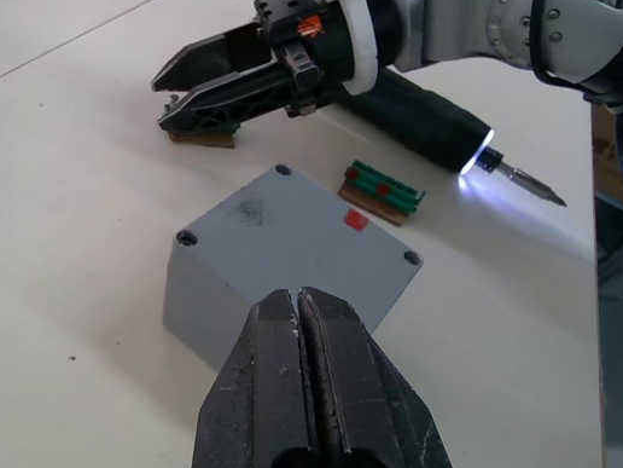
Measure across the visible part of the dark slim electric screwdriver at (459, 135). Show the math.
True span ≈ 3.9 cm
Edge pixels: (442, 166), (471, 115)
Span in the image = √((471 - 442)² + (166 - 115)²) = 59 px
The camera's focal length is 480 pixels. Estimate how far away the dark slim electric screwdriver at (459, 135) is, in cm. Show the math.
Depth = focal length × true span / span in the image = 480 × 3.9 / 59 = 31.7 cm
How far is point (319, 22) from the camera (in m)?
0.243
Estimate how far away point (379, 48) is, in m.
0.260
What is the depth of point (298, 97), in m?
0.256
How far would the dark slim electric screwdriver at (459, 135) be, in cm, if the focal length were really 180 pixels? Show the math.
Depth = focal length × true span / span in the image = 180 × 3.9 / 59 = 11.9 cm
